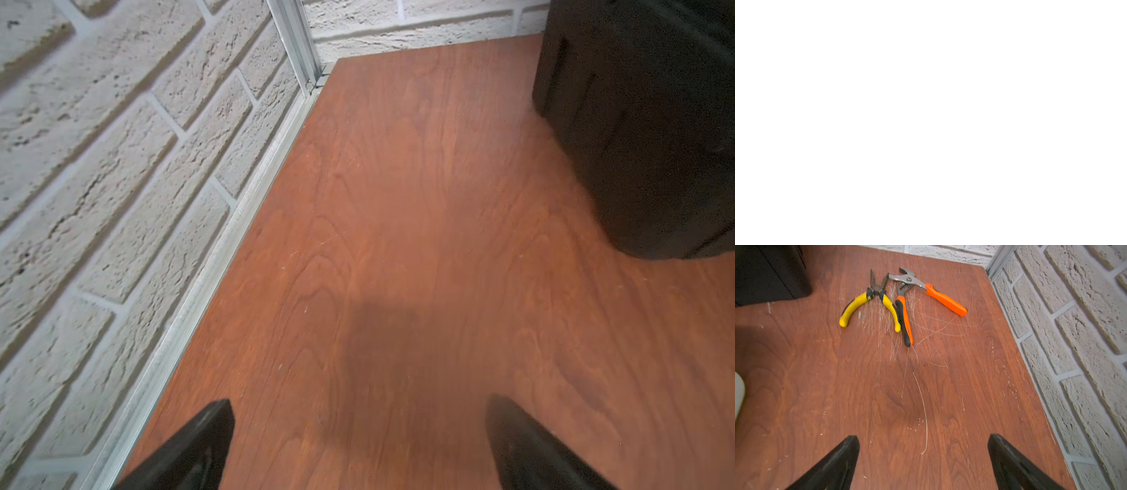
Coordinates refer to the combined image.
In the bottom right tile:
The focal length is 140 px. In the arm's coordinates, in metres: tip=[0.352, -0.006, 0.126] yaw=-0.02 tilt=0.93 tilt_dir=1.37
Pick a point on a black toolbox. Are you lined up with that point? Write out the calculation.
Black toolbox: pixel (767, 272)
Going straight down, the gripper lands at: (907, 440)
Offset right in the image ≈ -0.217 m
Offset up in the image ≈ 0.198 m
Image right, in the arm's axes = (cos(yaw), sin(yaw)) = (cos(-0.02), sin(-0.02)) = (1.000, -0.020)
Image up, in the arm's axes = (-sin(yaw), cos(yaw)) = (0.020, 1.000)
Move = offset right · image right + offset up · image up = -0.217 · (1.000, -0.020) + 0.198 · (0.020, 1.000) = (-0.213, 0.202) m
New position = tip + move = (0.352, -0.006) + (-0.213, 0.202) = (0.139, 0.196) m
Distance to move = √((-0.213)² + 0.202²) = 0.294 m
Lined up (within 0.02 m)? 0.294 ≥ 0.02, so no
